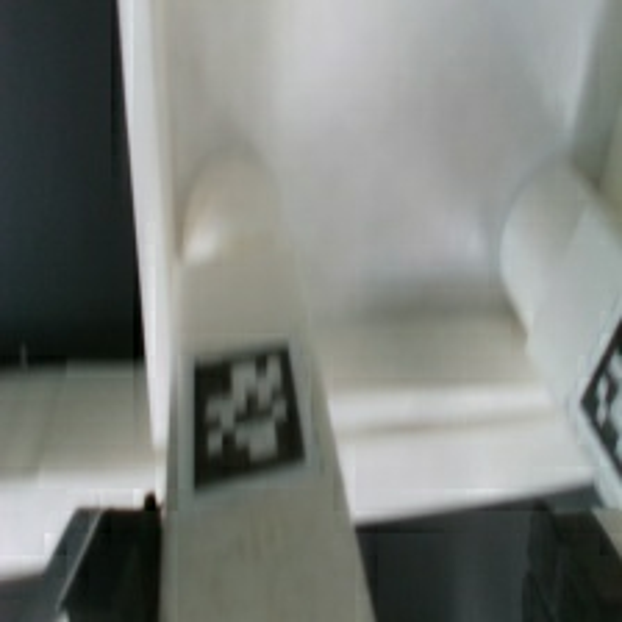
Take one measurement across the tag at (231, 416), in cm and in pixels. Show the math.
Physical span ≈ 2.0 cm
Edge pixels: (192, 422), (294, 407)
Span in pixels = √((294 − 192)² + (422 − 407)²) = 103 px
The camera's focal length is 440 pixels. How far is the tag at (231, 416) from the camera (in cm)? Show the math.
Distance = focal length × physical span ÷ span in pixels = 440 × 2.0 ÷ 103 = 8.5 cm
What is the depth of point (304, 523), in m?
0.08
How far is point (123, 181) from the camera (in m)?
0.14
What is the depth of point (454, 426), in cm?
15.9
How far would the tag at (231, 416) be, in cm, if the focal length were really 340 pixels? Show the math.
Distance = focal length × physical span ÷ span in pixels = 340 × 2.0 ÷ 103 = 6.6 cm
